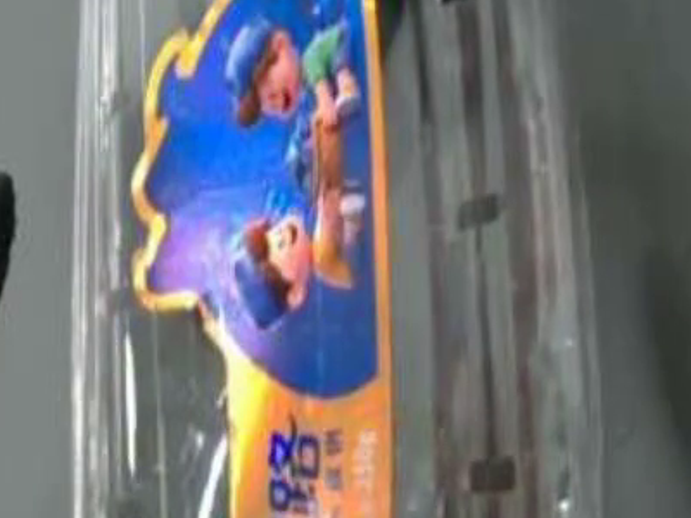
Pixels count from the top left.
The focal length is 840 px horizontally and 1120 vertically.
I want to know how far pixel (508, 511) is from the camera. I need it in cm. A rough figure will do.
17 cm.
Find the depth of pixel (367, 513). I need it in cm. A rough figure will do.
15 cm.
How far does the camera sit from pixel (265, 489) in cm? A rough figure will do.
15 cm.
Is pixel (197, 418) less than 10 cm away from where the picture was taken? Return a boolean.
False
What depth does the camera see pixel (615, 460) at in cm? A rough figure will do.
16 cm.
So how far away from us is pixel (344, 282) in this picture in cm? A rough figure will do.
15 cm.
